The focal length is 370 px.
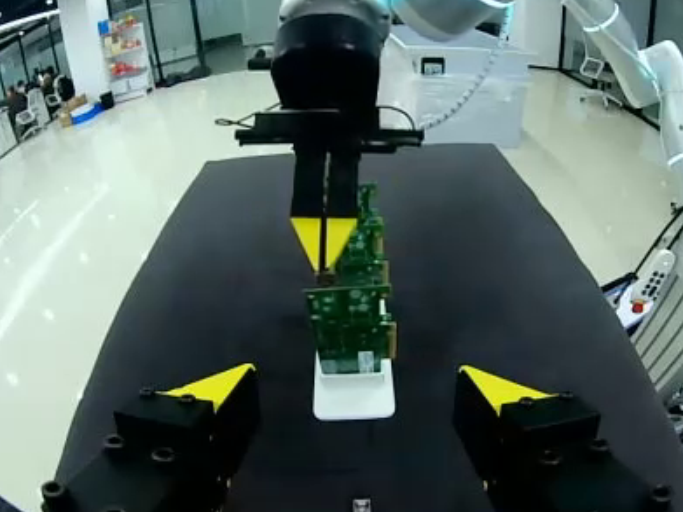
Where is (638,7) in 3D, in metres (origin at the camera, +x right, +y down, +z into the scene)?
(3.606, -3.016, 2.588)

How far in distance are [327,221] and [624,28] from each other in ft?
2.453

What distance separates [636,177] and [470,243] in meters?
2.721

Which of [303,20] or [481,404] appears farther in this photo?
[303,20]

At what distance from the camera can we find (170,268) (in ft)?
1.752

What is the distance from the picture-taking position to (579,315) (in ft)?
1.301

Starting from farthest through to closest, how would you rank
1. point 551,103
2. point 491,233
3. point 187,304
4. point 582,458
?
1. point 551,103
2. point 491,233
3. point 187,304
4. point 582,458

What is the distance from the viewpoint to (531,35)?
4.184 m

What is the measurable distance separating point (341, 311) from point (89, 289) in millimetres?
1982

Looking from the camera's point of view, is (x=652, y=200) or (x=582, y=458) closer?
(x=582, y=458)

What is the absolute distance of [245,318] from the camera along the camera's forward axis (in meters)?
0.449

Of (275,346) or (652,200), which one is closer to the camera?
(275,346)

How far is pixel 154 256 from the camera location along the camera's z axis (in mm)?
558

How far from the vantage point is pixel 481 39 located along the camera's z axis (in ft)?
7.835

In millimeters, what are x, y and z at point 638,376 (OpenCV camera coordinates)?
(343, 149, 310)

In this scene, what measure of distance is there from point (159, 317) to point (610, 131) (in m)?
4.030

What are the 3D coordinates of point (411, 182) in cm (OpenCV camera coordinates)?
(13.1, -13.8, 67.7)

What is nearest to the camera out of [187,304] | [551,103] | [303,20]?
[303,20]

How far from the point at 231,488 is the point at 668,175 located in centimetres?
355.9

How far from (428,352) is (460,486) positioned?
0.157 m

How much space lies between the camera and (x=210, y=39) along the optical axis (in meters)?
4.705

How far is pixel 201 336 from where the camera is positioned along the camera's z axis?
0.430 m

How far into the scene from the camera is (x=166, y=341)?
42.4cm
